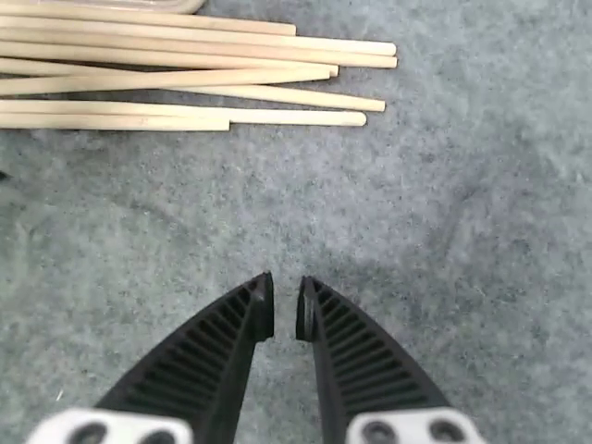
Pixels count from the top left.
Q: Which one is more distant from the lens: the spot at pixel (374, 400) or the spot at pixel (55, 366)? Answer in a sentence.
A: From the camera's viewpoint, the farther of the spot at pixel (374, 400) and the spot at pixel (55, 366) is the spot at pixel (55, 366).
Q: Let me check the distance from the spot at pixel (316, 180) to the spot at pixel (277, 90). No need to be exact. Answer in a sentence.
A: The Euclidean distance from the spot at pixel (316, 180) to the spot at pixel (277, 90) measures 41 mm.
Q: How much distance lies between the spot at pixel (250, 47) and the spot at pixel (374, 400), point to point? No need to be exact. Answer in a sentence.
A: As the crow flies, the spot at pixel (250, 47) to the spot at pixel (374, 400) is 143 mm.
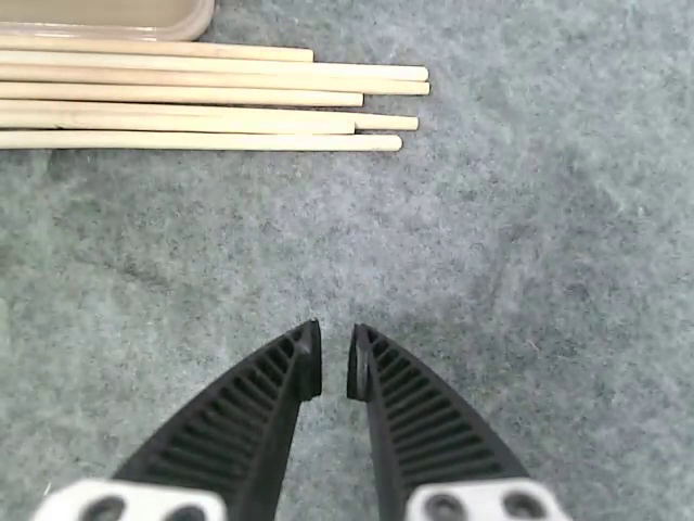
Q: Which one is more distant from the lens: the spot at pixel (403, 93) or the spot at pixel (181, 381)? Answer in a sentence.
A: From the camera's viewpoint, the farther of the spot at pixel (403, 93) and the spot at pixel (181, 381) is the spot at pixel (403, 93).
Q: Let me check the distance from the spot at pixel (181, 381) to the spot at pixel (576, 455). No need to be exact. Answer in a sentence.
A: The Euclidean distance from the spot at pixel (181, 381) to the spot at pixel (576, 455) measures 121 mm.
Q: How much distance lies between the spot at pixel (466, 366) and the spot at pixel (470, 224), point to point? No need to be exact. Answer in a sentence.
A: As the crow flies, the spot at pixel (466, 366) to the spot at pixel (470, 224) is 49 mm.
